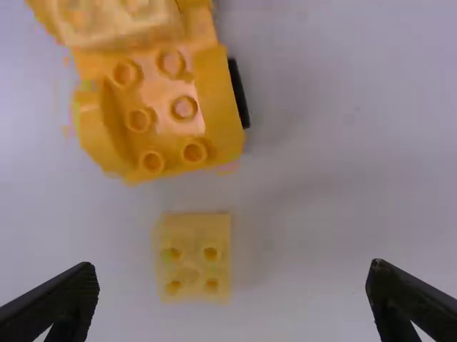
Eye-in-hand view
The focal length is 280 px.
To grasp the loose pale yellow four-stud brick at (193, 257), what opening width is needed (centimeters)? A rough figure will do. Best guess: 3 cm.
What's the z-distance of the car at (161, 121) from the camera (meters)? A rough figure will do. 0.10 m or so.
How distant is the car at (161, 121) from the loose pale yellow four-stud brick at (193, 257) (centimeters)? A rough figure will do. It comes to 6 cm.
